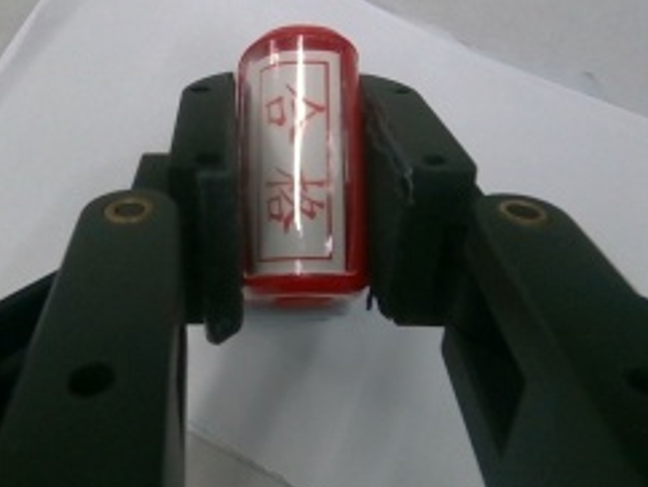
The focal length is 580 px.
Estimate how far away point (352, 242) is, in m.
0.099
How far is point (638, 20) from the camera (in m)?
0.145
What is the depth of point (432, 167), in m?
0.082
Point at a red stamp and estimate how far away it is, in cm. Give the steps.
Position in the image: (298, 164)
Opposite edges: (295, 25), (306, 298)
Size in pixels = sqrt((306 - 295)^2 + (298 - 25)^2) = 273 px
True size: about 4.9 cm
Distance = focal length * true size / size in pixels = 580 * 4.9 / 273 = 10.4 cm
